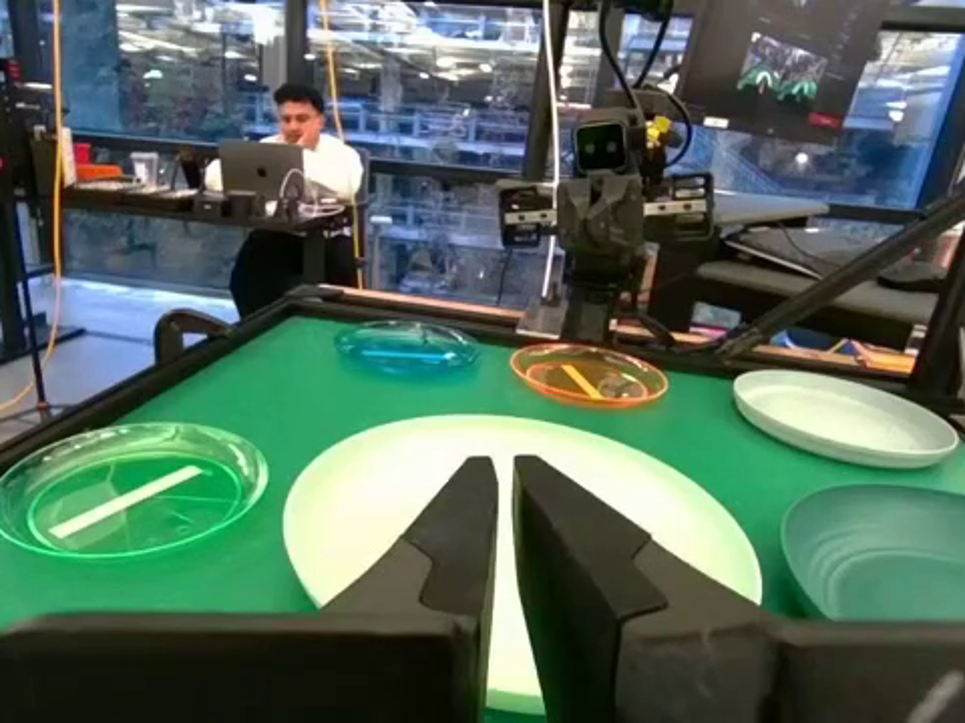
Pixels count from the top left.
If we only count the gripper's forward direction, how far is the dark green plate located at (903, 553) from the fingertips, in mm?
roughly 261 mm
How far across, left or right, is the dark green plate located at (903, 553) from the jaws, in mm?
295 mm right
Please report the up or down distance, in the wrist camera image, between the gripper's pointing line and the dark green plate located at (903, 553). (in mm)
203 mm down
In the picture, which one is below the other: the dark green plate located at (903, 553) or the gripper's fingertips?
the dark green plate located at (903, 553)
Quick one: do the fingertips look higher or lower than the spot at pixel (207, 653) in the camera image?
higher
